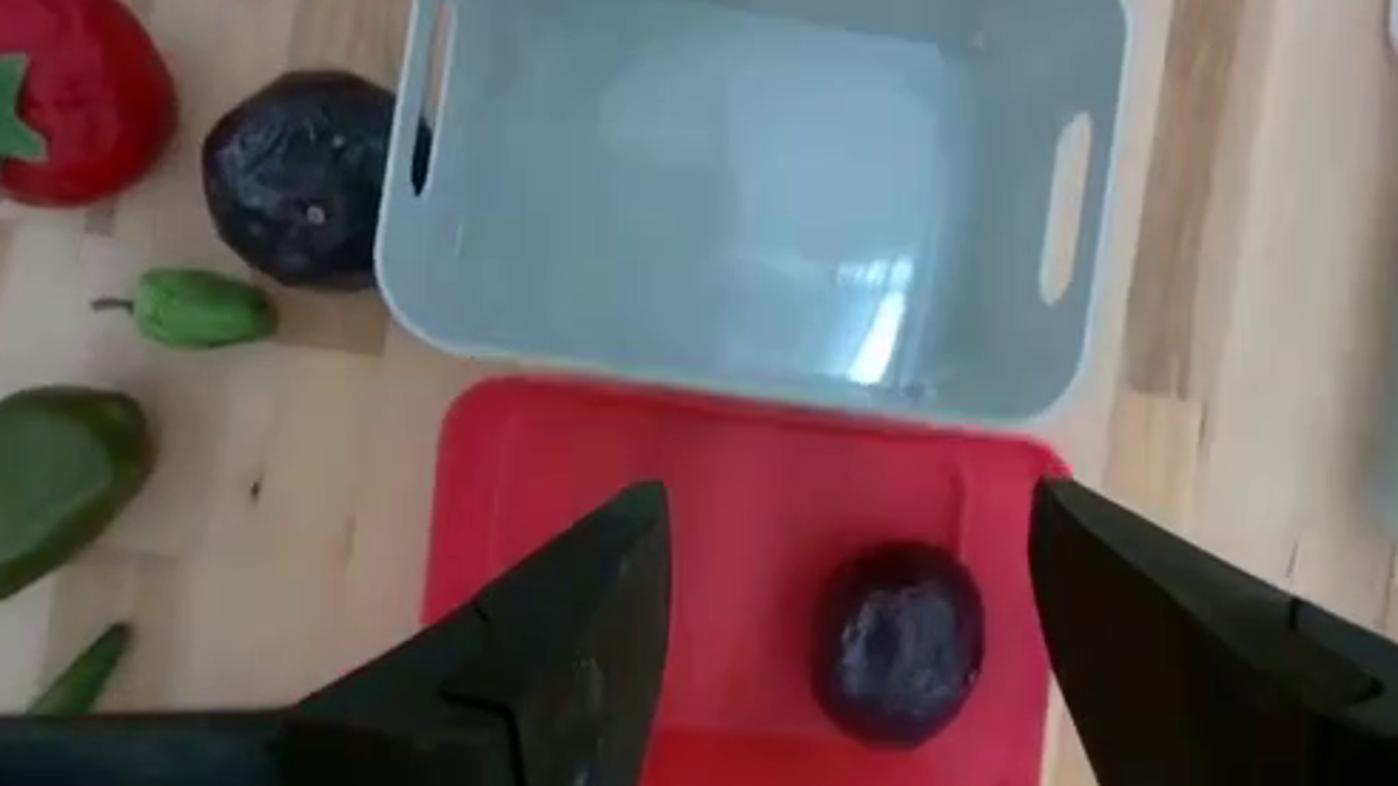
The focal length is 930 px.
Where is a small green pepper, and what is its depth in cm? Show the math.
Location: (203, 303)
Endpoints: (186, 269), (186, 348)
Span in pixels = 348 - 269 = 79 px
Actual span ≈ 2.5 cm
Depth = focal length × actual span / span in pixels = 930 × 2.5 / 79 = 29.4 cm
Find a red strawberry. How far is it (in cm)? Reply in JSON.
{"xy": [1, 81], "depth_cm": 23.8}
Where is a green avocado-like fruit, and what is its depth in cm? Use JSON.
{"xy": [9, 491], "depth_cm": 25.6}
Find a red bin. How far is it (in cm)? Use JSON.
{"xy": [750, 522], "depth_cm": 32.9}
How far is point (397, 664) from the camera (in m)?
0.06
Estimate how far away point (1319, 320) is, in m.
0.36
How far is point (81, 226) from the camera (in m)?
0.30
